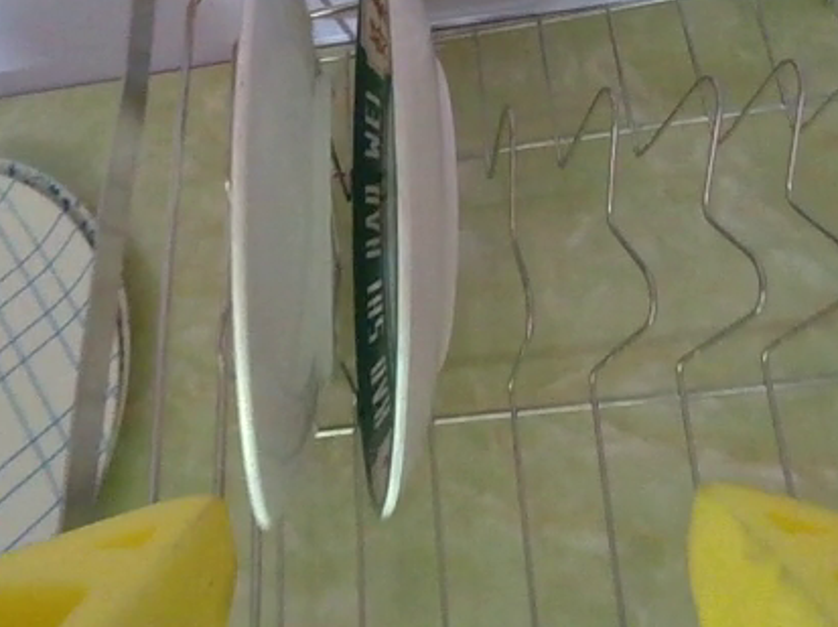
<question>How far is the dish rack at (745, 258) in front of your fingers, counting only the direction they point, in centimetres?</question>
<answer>About 21.3 centimetres, forward only.</answer>
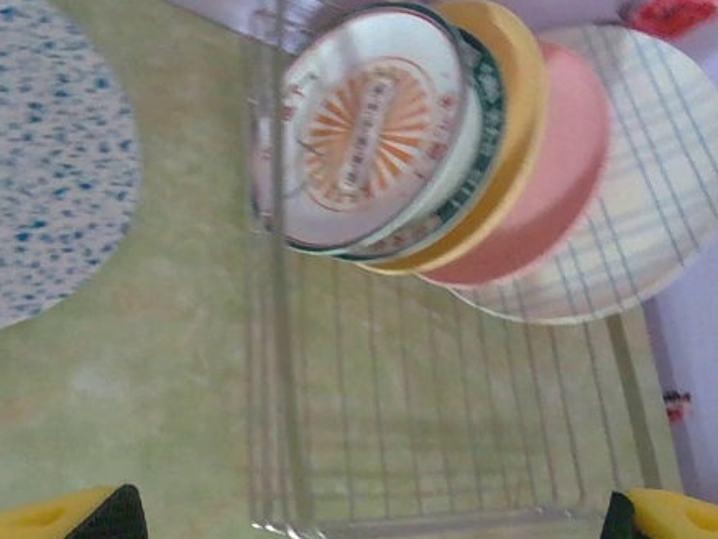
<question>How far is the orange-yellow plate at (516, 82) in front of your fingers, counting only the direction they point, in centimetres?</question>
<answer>About 34.4 centimetres, forward only.</answer>
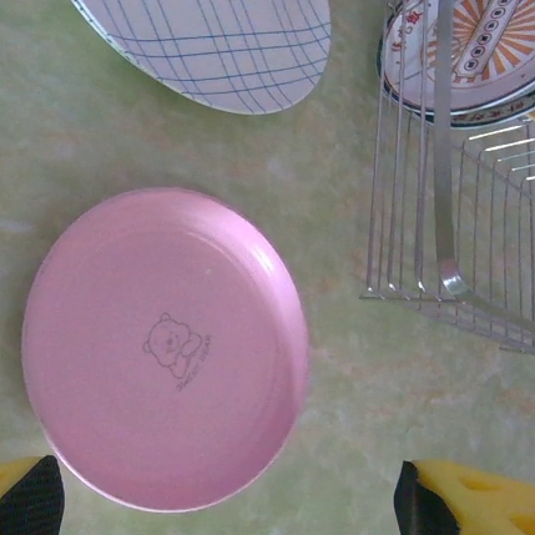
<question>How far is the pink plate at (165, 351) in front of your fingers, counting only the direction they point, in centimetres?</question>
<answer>About 19.5 centimetres, forward only.</answer>
